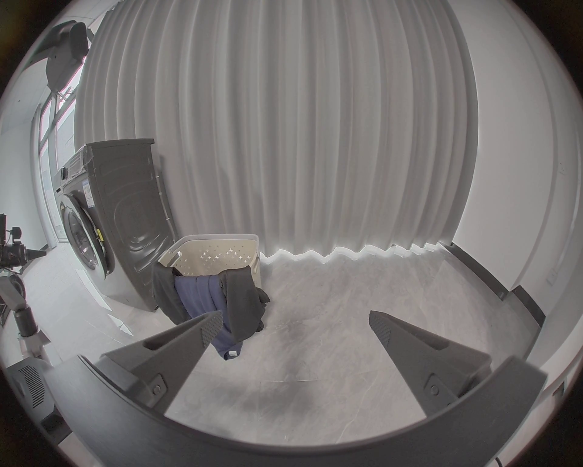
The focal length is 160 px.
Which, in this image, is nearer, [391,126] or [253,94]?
[253,94]

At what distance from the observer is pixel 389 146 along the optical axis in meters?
0.797

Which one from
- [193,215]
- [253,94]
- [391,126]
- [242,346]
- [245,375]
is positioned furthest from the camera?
[193,215]

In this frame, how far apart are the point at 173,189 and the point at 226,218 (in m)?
0.403

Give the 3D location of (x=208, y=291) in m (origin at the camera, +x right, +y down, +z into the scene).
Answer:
(-0.259, 0.180, 0.439)

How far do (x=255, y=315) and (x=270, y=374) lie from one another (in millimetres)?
246

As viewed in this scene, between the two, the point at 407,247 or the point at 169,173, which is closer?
the point at 169,173

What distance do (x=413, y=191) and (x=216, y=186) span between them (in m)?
1.312

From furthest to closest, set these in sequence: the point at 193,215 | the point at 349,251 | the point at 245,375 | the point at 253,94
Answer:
the point at 349,251 > the point at 193,215 > the point at 253,94 > the point at 245,375

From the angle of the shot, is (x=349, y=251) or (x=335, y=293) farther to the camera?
(x=349, y=251)

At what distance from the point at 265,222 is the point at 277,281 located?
356 mm

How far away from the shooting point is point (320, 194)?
922mm

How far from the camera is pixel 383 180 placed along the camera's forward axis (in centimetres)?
88.1

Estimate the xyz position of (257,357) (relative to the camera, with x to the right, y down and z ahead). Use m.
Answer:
(-0.133, 0.482, 0.510)

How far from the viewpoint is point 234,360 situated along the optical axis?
19.40 inches

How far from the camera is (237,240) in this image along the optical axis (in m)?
0.671

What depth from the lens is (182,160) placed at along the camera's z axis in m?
0.826

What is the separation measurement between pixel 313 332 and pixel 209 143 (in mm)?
1137

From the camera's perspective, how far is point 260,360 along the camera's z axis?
0.500 m

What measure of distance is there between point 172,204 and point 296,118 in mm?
912

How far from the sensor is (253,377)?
0.438 meters

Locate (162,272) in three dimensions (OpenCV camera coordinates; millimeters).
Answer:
(-431, 130, 430)

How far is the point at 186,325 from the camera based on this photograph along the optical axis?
7.1 centimetres
